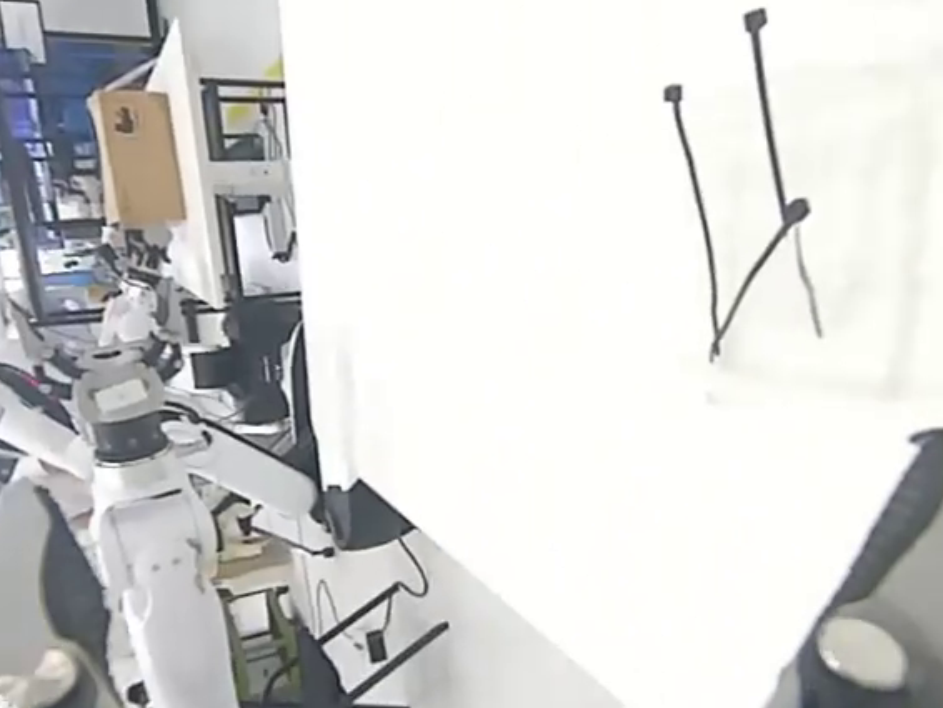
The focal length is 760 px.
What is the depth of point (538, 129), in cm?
37.1
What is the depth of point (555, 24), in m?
0.34
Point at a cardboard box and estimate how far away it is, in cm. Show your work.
Position in the image: (140, 177)
Endpoints: (127, 91), (147, 226)
Size in pixels = √((147 − 127)² + (226 − 91)²) = 136 px
Physical size ≈ 28.7 cm
Depth = focal length × physical size ÷ size in pixels = 760 × 28.7 ÷ 136 = 160.4 cm
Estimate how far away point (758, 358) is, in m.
0.27
